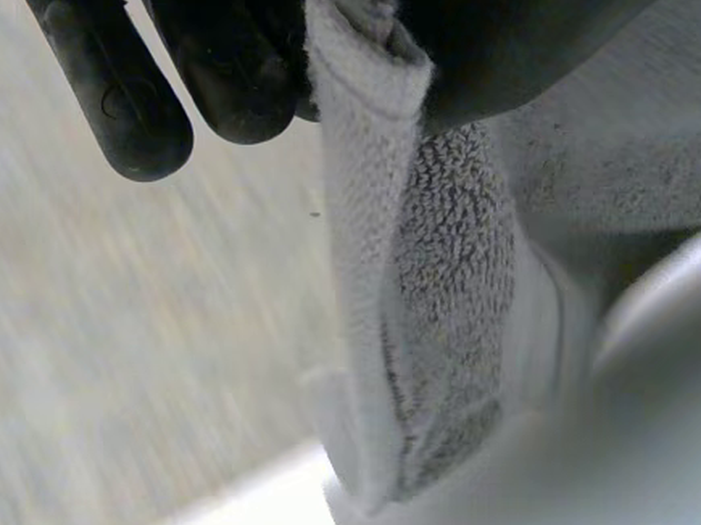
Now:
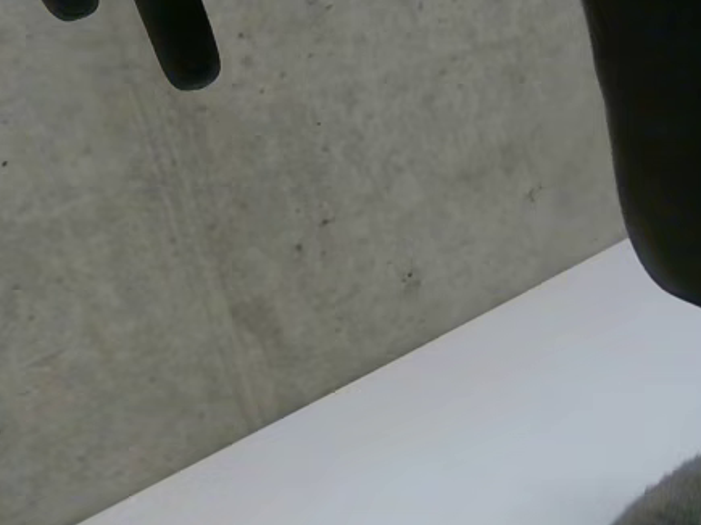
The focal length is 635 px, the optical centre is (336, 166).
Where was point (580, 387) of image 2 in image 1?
out of view
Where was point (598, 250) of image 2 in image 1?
out of view
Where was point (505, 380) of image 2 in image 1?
out of view
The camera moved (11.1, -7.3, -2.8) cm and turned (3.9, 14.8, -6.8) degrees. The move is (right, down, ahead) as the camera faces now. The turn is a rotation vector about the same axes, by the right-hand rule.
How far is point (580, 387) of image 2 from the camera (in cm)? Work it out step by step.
Same point in image 1: out of view, so can't triangulate
Depth by eye ≈ 51.4 cm
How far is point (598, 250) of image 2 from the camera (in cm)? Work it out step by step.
Same point in image 1: out of view, so can't triangulate
Depth by eye ≈ 82.9 cm
